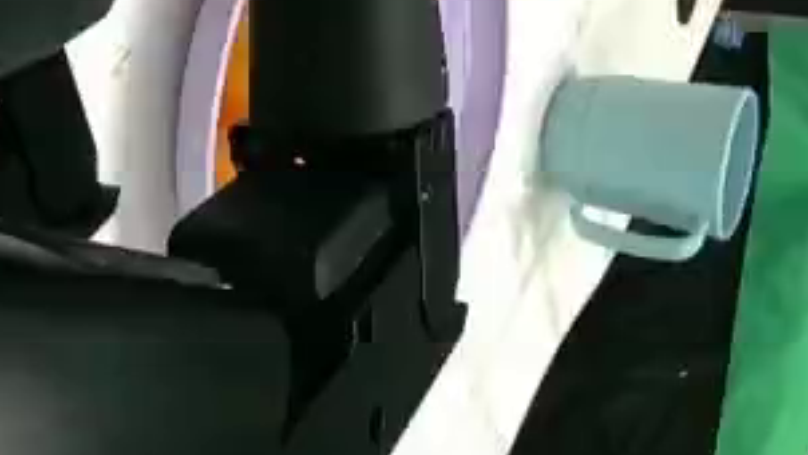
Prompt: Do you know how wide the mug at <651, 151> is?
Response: About 10.8 centimeters

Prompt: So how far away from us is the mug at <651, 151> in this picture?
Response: About 52.7 centimeters

